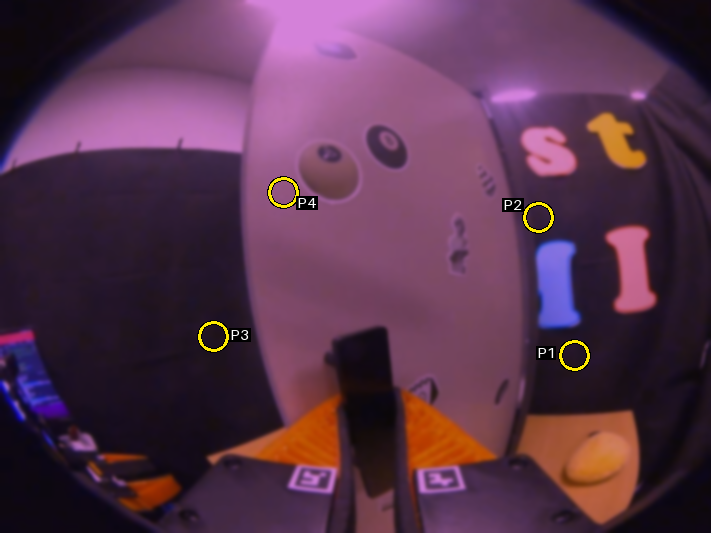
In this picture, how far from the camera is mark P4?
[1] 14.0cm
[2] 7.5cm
1

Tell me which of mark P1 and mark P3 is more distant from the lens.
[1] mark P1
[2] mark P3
2

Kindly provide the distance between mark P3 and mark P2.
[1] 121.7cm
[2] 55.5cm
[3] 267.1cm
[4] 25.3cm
1

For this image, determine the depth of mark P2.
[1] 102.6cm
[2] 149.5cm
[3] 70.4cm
3

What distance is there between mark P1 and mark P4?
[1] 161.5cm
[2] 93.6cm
2

